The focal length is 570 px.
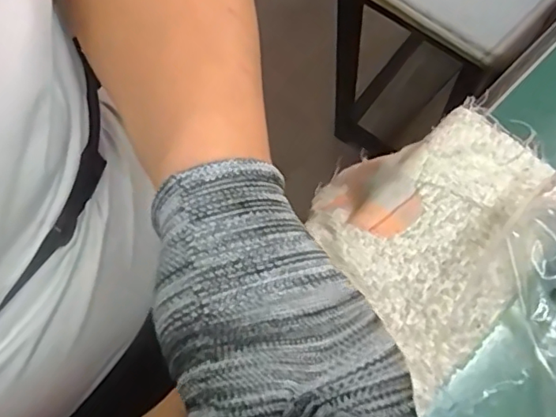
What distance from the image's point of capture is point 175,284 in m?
0.182

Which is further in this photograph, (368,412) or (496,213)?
(496,213)

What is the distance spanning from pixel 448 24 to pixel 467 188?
1.132ft

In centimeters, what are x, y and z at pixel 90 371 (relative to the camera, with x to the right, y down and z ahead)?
(-11.8, 10.2, 37.7)

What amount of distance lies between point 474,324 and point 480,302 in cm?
1.1

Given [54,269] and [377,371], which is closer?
[377,371]

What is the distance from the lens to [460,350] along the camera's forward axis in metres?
0.270

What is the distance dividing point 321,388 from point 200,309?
0.045 m

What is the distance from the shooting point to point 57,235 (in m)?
0.320

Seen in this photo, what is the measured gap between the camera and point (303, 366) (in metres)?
0.176

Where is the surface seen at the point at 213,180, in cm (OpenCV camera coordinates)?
(-2.2, -1.0, 19.8)

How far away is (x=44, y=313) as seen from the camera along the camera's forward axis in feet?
1.028

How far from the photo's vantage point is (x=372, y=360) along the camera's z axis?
0.185m

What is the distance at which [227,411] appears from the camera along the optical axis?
0.166 m

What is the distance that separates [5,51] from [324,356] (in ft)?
0.566

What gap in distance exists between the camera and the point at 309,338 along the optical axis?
6.93 inches

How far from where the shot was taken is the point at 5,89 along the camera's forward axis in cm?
23.4

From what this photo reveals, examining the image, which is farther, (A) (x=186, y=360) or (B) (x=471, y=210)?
(B) (x=471, y=210)

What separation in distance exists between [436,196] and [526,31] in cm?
37.0

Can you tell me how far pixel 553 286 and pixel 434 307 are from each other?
0.181 ft

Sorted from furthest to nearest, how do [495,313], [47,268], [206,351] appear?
[47,268]
[495,313]
[206,351]

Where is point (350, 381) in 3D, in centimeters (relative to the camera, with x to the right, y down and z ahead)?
(2.3, 5.3, 18.1)

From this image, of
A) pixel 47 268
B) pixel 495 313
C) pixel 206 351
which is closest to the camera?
pixel 206 351
